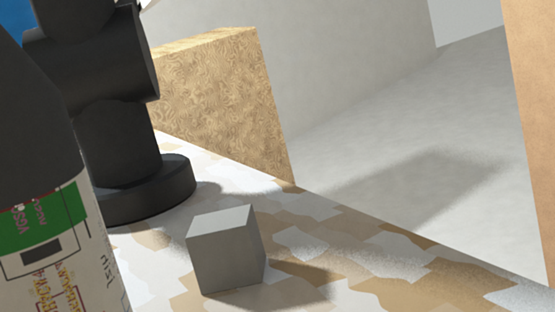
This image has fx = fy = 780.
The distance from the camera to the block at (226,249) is 552 millimeters.
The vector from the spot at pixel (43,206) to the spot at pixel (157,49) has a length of 1904 millimeters.
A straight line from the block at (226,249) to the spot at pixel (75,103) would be 282 millimeters long.
